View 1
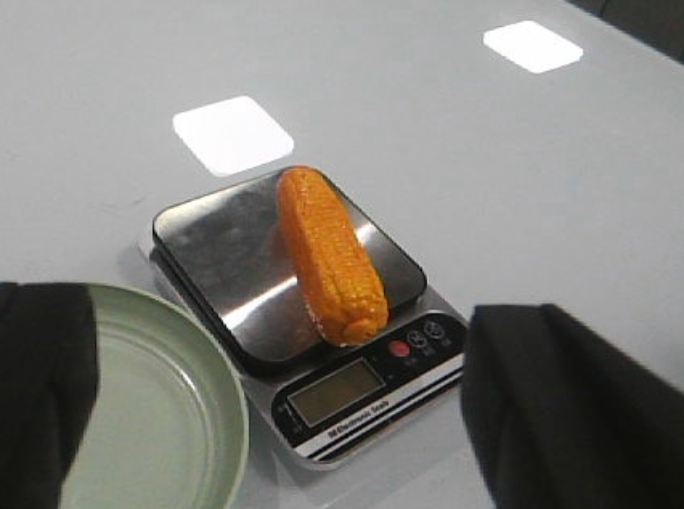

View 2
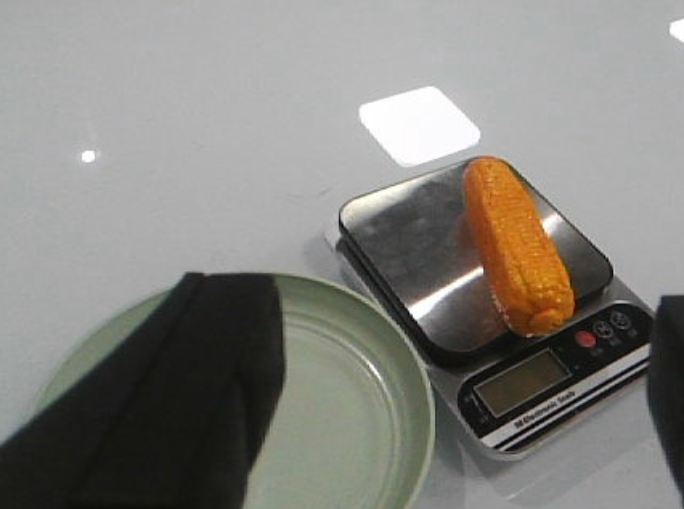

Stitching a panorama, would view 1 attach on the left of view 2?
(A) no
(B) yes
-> (A)
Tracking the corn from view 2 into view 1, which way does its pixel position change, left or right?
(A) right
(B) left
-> (B)
